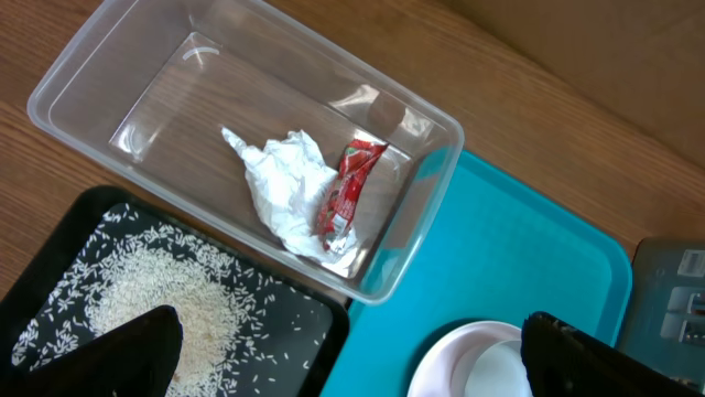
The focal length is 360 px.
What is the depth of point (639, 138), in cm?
50.1
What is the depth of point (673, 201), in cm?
49.6
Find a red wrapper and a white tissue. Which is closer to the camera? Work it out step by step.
Red wrapper: at (364, 152), depth ≈ 39.2 cm
White tissue: at (290, 176), depth ≈ 34.6 cm
Compare the depths: 34.6 < 39.2
Closer: white tissue
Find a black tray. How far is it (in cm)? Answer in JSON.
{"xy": [25, 299], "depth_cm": 31.5}
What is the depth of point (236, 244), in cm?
36.3
